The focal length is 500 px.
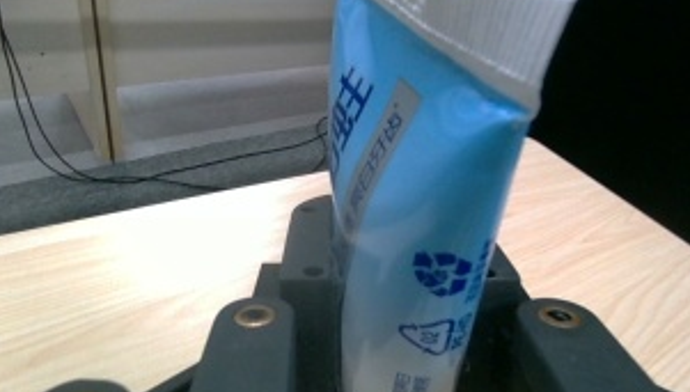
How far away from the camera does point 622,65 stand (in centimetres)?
113.7

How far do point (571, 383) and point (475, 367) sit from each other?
0.97 inches

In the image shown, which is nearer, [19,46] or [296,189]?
[296,189]

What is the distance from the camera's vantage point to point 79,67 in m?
1.256

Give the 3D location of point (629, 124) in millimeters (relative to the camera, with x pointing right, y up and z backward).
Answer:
(652, 163, -1156)

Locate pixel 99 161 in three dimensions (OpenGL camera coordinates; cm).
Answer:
(-72.6, 10.1, -145.3)

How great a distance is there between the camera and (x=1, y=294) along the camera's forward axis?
29.8cm

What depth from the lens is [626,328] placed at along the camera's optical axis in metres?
0.376

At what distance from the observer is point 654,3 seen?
1060mm

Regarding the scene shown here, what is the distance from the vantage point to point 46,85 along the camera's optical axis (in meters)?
1.235

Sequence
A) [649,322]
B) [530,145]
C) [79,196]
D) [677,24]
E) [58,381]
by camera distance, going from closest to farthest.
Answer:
[58,381]
[649,322]
[530,145]
[677,24]
[79,196]

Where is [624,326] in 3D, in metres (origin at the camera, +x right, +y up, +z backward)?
(0.211, -0.099, -0.377)

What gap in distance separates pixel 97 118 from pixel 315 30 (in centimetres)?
71.8

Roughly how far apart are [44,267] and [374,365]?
320mm

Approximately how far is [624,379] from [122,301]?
31.0cm

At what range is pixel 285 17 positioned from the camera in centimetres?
152.8

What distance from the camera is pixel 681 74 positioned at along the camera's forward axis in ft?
3.446

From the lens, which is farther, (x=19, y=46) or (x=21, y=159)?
(x=21, y=159)

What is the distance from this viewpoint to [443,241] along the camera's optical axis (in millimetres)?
63

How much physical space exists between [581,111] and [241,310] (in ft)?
4.359

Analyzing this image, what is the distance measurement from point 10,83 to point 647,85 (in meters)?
1.475

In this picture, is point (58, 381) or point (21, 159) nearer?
point (58, 381)

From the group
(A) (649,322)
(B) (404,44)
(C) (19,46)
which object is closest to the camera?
(B) (404,44)
